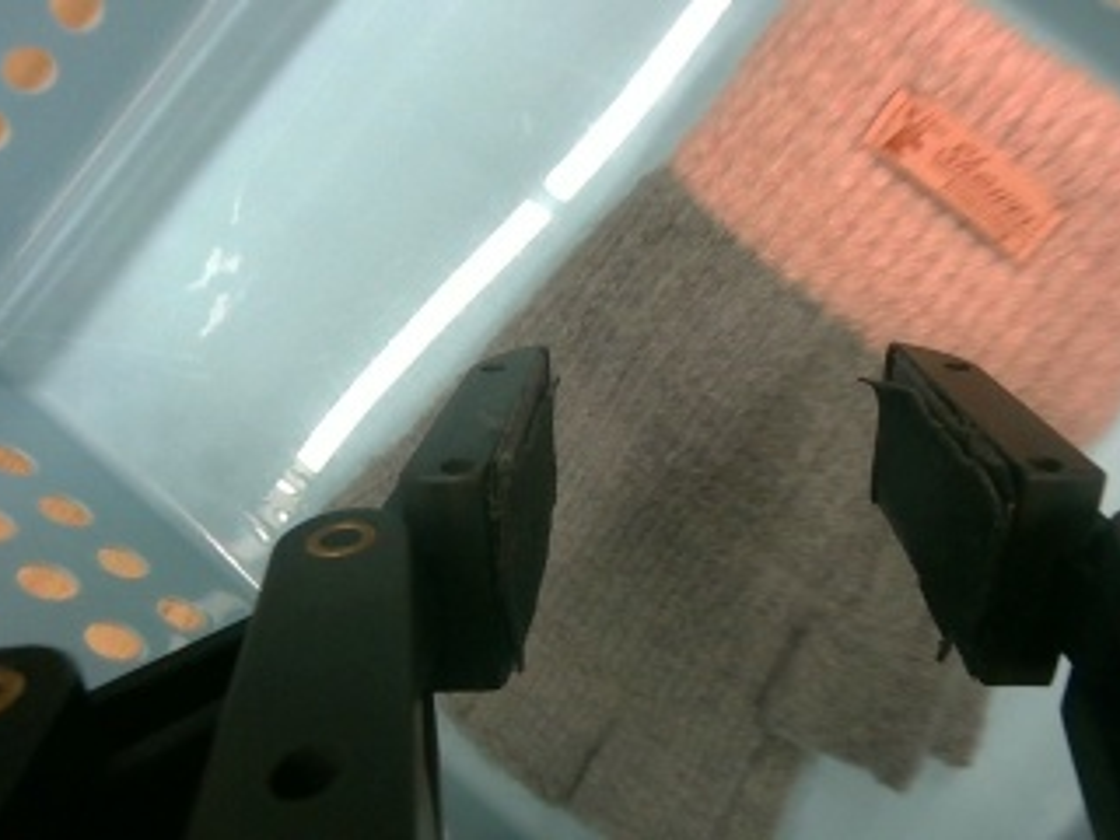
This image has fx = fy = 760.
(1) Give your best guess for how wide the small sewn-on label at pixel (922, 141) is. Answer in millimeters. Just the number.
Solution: 14
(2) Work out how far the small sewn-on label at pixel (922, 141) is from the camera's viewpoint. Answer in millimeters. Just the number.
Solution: 152
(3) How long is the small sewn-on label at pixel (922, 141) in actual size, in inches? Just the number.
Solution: 1.6
